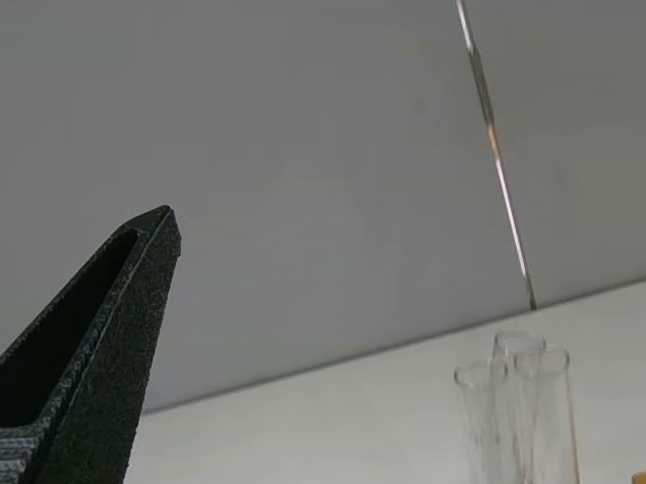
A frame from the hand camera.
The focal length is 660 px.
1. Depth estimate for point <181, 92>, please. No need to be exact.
0.36m
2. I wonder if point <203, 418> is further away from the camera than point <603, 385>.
yes
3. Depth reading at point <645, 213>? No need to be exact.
0.40m
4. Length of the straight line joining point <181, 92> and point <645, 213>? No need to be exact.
0.29m
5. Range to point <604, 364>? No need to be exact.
0.39m
